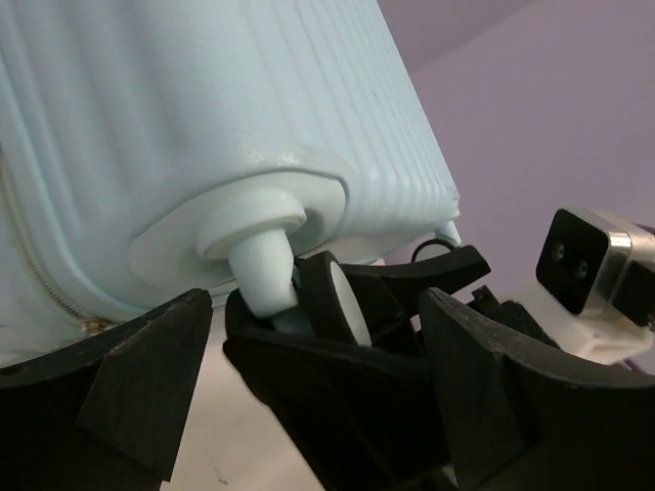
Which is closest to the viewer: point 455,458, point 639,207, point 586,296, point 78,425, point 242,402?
point 78,425

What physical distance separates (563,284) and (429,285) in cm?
6.5

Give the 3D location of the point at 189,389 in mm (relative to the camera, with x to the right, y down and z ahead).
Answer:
(-46, 47, 128)

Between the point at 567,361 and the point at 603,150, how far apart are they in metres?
0.817

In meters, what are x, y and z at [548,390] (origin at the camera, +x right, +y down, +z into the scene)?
(0.034, 0.024, 0.063)

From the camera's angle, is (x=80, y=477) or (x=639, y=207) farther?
(x=639, y=207)

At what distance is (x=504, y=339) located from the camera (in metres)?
0.092

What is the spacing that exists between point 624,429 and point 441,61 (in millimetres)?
1009

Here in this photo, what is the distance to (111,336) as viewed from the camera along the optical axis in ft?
0.313

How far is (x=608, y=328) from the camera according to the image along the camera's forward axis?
17.0cm

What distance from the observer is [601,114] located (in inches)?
29.10

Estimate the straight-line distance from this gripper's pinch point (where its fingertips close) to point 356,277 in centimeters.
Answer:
6.2

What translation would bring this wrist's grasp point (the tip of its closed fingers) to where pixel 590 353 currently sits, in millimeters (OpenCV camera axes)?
(118, 32, 22)

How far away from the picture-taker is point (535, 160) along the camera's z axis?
799mm

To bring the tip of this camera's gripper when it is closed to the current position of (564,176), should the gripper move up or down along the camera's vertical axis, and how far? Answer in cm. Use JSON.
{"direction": "up", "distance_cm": 14.5}

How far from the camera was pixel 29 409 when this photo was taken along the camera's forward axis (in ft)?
0.198

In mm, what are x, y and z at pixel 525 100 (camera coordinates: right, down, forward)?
(396, -293, 819)

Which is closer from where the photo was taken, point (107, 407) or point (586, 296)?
point (107, 407)

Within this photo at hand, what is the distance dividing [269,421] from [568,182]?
2.262 feet

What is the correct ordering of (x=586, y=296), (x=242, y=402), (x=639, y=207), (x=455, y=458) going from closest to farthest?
(x=455, y=458)
(x=586, y=296)
(x=242, y=402)
(x=639, y=207)

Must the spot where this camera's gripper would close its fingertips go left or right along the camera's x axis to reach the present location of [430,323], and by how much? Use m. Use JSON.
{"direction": "right", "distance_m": 0.039}

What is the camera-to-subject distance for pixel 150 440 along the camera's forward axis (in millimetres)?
100

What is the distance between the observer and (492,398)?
8.5 centimetres

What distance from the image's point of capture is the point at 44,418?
63 millimetres

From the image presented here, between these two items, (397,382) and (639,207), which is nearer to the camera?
(397,382)

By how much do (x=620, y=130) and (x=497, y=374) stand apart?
832 millimetres

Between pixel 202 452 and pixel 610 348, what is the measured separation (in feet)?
1.101
